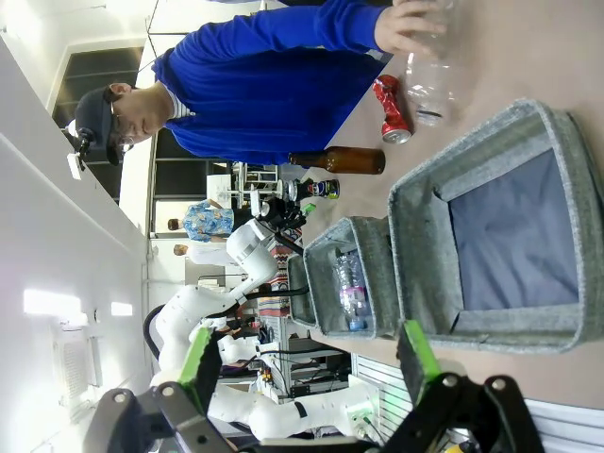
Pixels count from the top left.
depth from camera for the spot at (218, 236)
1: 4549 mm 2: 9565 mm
1
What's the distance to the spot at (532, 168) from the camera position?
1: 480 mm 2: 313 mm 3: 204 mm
2
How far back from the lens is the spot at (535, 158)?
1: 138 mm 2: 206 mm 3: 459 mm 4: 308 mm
4
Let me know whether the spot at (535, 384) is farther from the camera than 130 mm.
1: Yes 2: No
1
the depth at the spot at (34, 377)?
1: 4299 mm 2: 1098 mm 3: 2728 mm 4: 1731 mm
4
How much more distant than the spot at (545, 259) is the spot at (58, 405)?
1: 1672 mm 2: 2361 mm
1
